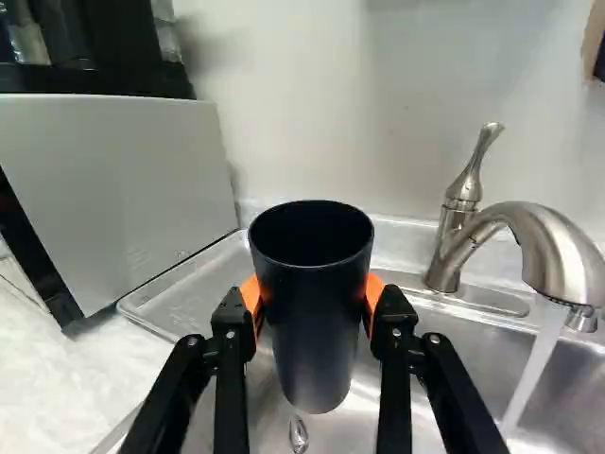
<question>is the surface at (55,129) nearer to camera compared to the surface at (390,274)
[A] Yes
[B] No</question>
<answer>[A] Yes</answer>
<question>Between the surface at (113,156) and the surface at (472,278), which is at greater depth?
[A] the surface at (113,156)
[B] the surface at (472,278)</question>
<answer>[B] the surface at (472,278)</answer>
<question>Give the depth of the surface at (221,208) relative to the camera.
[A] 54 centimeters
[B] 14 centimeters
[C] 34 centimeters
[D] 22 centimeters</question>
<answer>[A] 54 centimeters</answer>
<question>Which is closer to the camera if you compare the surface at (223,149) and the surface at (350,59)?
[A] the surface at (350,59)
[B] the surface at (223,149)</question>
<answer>[A] the surface at (350,59)</answer>
